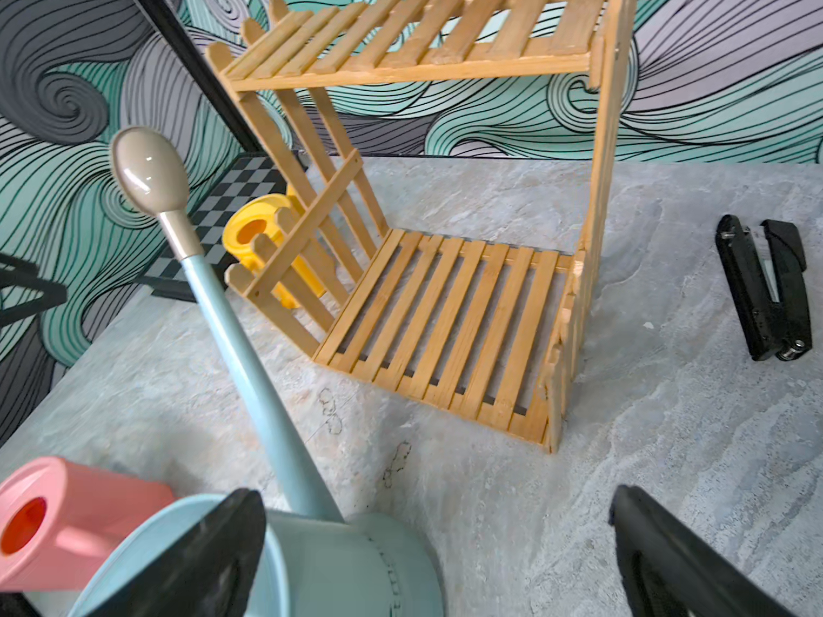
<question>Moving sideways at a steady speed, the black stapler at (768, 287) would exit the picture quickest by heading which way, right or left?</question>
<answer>right</answer>
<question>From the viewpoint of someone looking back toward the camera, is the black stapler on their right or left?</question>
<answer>left</answer>
